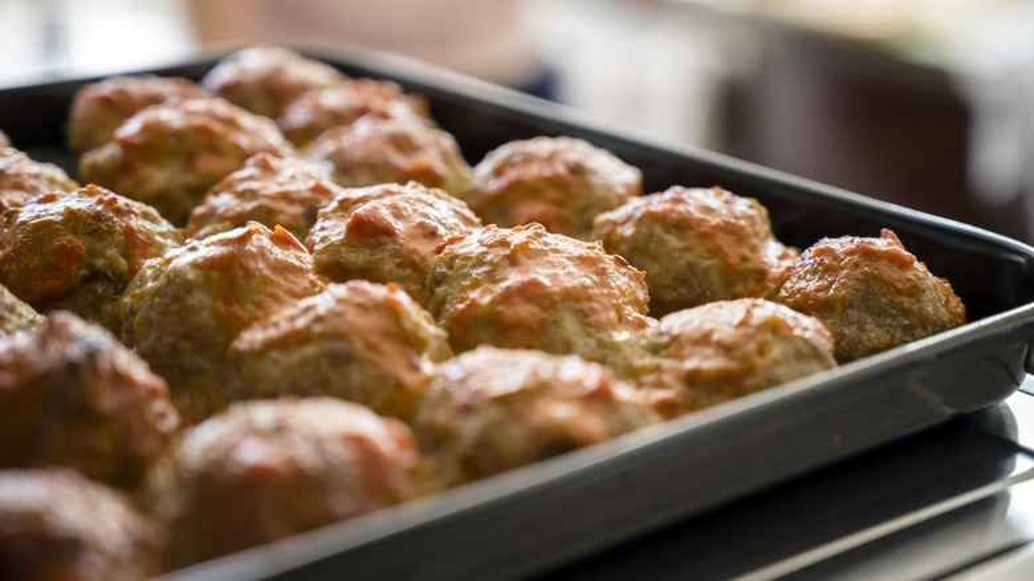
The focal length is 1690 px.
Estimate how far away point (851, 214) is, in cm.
44.7
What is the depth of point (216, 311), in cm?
37.5
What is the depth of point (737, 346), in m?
0.36
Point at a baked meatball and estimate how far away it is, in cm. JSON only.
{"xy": [279, 475], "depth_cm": 30.6}
